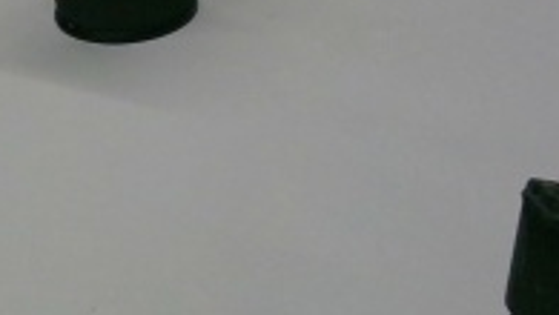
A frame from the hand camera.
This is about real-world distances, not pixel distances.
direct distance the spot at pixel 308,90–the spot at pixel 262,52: 4 centimeters
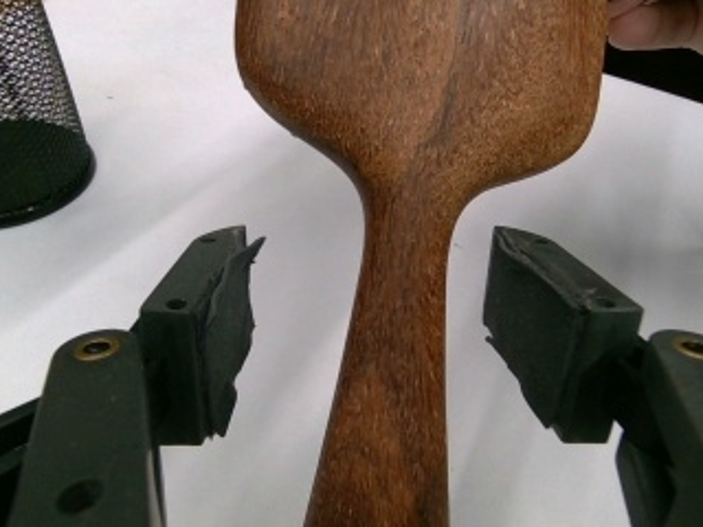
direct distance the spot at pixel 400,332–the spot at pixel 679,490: 4 centimeters
